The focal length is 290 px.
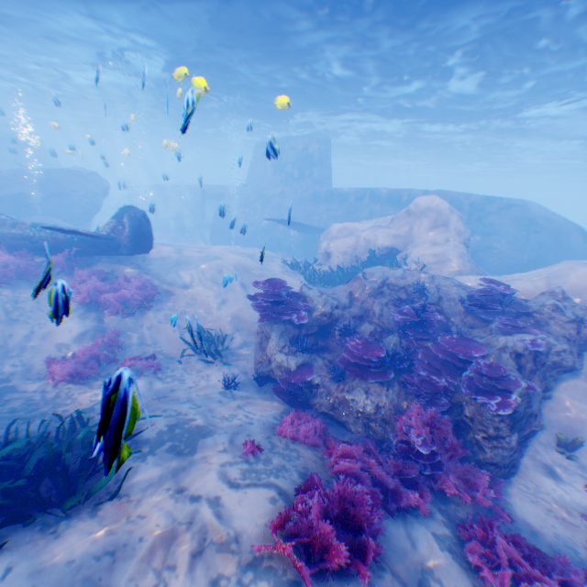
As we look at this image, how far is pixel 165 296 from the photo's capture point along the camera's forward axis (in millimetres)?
11375

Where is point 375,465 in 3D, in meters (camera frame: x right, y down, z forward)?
(1.43, 2.99, 5.11)

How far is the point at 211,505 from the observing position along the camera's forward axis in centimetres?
405

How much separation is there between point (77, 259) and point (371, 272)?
37.1 feet

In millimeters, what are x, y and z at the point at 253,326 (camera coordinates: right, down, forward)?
(-1522, 1242, 11195)

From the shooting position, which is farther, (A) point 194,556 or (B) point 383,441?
(B) point 383,441

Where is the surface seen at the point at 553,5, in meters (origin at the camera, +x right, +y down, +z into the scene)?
(9.44, -10.44, 10.66)

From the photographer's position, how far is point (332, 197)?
2419 cm

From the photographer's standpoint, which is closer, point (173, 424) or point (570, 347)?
point (173, 424)

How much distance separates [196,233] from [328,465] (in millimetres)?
30259

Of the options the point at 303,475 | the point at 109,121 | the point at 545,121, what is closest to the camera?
the point at 303,475

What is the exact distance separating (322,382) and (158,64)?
74.4 feet

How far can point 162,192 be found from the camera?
35.7m

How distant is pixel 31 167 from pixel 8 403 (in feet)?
72.2

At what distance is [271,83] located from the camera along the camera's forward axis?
66.8 feet

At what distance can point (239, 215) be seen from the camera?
27.8m

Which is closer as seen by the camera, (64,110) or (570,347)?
(570,347)

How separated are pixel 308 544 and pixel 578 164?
5210 cm

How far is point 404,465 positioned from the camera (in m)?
5.32

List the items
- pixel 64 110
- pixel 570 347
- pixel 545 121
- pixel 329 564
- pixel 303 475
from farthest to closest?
1. pixel 64 110
2. pixel 545 121
3. pixel 570 347
4. pixel 303 475
5. pixel 329 564

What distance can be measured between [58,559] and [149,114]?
38.8 metres

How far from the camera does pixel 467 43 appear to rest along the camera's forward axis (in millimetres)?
13461

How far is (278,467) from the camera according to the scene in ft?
16.4
